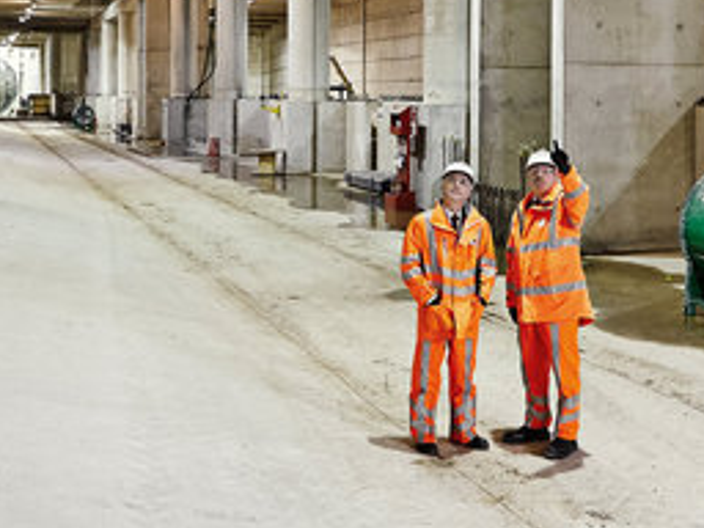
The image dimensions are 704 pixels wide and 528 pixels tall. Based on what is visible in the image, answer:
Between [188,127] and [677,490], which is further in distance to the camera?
[188,127]

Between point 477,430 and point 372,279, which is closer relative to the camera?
point 477,430

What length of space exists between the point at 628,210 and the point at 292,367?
8.19m

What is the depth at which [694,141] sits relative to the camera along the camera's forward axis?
15490mm

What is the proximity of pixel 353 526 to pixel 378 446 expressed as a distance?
132cm

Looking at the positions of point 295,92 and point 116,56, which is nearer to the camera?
point 295,92

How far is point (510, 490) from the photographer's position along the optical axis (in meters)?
6.11

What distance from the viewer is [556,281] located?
660 cm

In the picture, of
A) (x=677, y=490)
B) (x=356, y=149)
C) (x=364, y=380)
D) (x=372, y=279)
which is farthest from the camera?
(x=356, y=149)

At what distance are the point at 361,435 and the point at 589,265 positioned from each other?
26.4ft

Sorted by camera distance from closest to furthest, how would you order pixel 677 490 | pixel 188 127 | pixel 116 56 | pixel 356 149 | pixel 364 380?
pixel 677 490 → pixel 364 380 → pixel 356 149 → pixel 188 127 → pixel 116 56

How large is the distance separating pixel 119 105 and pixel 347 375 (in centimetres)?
5104

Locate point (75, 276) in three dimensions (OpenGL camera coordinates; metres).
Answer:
(-2.65, -0.10, -11.17)

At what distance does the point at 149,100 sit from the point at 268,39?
19.6 meters

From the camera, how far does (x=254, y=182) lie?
88.3 ft

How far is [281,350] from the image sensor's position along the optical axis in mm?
9253

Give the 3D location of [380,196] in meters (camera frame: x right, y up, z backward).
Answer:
(0.57, 1.34, -22.50)

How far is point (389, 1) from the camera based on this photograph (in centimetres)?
5178

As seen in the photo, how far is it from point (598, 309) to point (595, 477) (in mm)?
5166

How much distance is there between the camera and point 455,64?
2084cm

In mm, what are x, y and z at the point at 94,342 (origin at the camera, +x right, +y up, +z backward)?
(-1823, -543, -8321)

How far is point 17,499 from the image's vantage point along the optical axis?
5.11 meters

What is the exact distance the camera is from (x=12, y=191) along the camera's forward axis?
60.7 ft
